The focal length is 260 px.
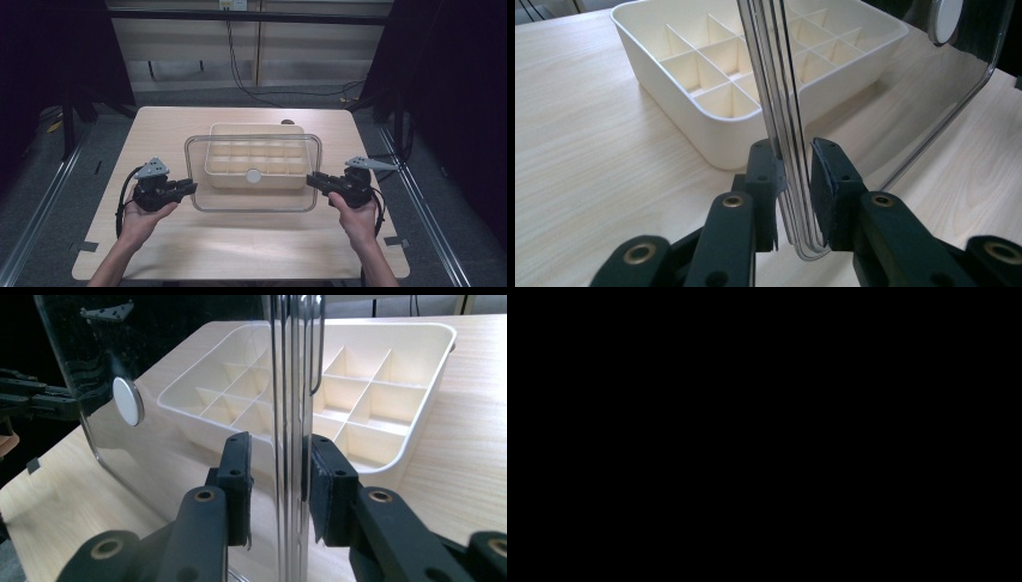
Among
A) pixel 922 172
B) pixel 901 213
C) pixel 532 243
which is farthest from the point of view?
pixel 922 172

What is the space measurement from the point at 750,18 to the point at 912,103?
0.348 m

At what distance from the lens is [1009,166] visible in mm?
299

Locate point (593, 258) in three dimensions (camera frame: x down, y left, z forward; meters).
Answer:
(0.082, 0.126, 0.186)

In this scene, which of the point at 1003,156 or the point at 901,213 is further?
the point at 1003,156

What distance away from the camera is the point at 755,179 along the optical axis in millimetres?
77

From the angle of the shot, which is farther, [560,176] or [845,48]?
[845,48]

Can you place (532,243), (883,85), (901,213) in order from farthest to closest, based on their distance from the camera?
(883,85)
(532,243)
(901,213)

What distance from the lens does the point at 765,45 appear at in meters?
0.071

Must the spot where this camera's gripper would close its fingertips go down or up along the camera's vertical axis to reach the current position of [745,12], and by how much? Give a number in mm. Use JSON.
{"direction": "up", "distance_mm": 43}

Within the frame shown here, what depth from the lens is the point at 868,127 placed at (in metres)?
0.311

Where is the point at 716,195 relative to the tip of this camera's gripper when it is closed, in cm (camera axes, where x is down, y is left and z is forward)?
(3.8, 5.6, 11.5)

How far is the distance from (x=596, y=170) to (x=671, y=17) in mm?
191

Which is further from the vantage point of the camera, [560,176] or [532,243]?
[560,176]

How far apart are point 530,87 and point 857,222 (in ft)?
1.162

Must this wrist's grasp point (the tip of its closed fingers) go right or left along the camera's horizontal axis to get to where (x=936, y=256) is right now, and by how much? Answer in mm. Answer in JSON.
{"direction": "right", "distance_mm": 24}

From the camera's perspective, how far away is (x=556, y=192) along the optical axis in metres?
0.210

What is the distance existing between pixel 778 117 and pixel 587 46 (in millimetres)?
363

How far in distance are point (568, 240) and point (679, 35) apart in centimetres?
22.3

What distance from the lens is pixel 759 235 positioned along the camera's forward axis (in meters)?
0.078

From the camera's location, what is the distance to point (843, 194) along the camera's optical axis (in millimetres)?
76

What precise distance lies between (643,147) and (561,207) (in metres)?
0.078

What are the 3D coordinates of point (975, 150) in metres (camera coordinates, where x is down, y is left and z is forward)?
(0.008, -0.250, 0.311)

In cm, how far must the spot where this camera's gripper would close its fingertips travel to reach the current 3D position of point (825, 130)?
19.4

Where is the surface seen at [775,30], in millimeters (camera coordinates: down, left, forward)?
(-30, -2, 70)

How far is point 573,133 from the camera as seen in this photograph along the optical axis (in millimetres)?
247

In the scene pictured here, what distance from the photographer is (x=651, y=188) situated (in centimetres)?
22.4
